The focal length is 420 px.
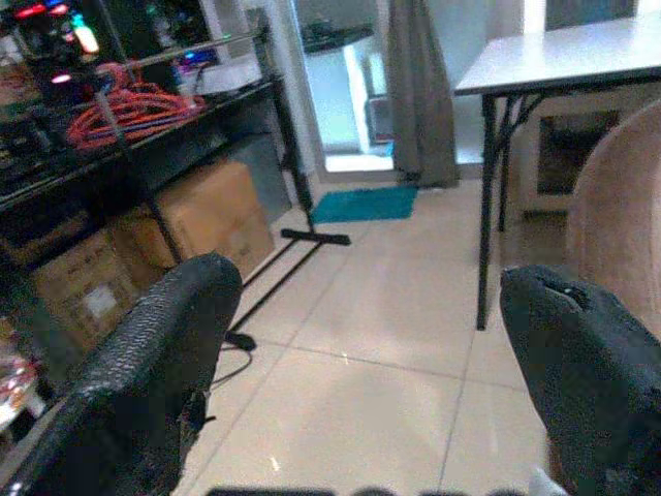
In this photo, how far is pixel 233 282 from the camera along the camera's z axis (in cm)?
10.0

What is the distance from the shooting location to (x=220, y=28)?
1.483 meters

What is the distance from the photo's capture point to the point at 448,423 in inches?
40.14

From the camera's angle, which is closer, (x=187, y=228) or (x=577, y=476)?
(x=577, y=476)

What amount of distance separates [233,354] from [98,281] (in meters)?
0.517

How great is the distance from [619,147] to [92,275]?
56.93 inches

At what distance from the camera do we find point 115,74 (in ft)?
3.498

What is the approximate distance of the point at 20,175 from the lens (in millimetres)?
1044

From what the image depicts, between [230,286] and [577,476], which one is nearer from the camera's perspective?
[577,476]

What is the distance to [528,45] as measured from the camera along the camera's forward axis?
1.108 m

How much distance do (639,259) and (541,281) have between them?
0.536m

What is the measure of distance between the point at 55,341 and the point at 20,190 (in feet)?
1.193

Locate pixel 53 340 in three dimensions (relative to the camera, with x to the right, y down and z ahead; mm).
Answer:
(-673, 225, 1011)

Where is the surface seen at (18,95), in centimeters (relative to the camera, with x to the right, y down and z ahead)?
(-91.0, -43.8, 121.8)

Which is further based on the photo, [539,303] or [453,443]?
[453,443]

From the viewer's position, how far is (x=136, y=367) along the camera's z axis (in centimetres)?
6.5

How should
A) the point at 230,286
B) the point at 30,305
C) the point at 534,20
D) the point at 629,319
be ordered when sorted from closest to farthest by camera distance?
the point at 629,319
the point at 230,286
the point at 30,305
the point at 534,20

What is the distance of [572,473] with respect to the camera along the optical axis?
0.076 m

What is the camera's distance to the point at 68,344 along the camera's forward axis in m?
1.045

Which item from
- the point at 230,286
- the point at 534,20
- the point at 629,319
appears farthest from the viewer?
the point at 534,20

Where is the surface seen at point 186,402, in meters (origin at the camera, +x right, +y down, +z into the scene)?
(-0.025, 0.027, 0.072)
